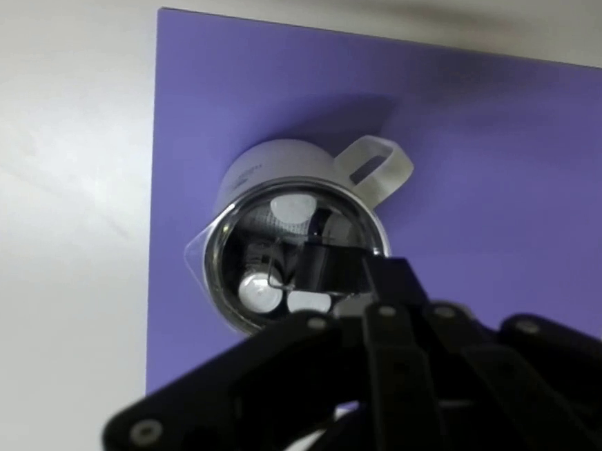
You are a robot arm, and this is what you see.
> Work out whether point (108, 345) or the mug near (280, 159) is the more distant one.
point (108, 345)
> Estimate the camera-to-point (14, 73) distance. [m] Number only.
0.283
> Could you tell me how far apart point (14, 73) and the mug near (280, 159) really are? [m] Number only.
0.162
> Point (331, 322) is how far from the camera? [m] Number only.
0.120
